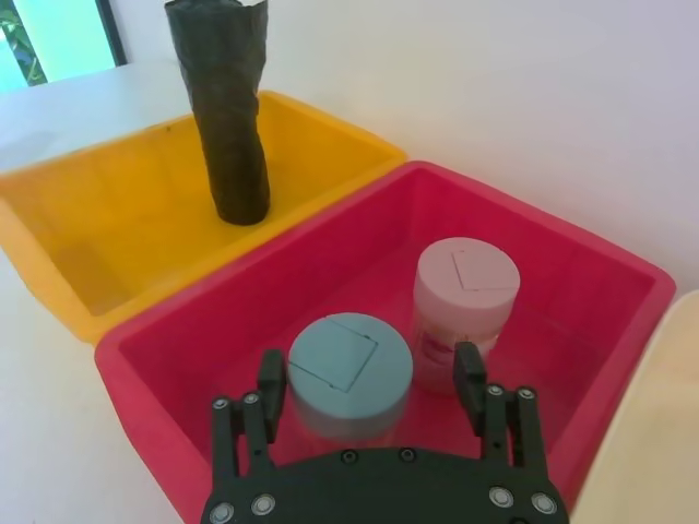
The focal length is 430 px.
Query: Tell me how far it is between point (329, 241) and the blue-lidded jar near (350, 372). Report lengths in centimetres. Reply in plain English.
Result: distance from point (329, 241) to the blue-lidded jar near (350, 372) is roughly 12.3 centimetres
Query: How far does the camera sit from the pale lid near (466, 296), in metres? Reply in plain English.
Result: In camera coordinates, the pale lid near (466, 296) has a depth of 0.203 metres.
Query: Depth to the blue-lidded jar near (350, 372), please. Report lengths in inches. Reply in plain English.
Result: The distance from the camera to the blue-lidded jar near (350, 372) is 6.6 inches.
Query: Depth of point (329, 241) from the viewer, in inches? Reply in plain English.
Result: The range from the camera to point (329, 241) is 10.9 inches.
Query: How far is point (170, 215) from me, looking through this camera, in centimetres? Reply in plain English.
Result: Point (170, 215) is at a depth of 36.7 centimetres.
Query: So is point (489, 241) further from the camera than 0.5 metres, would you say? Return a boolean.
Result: false
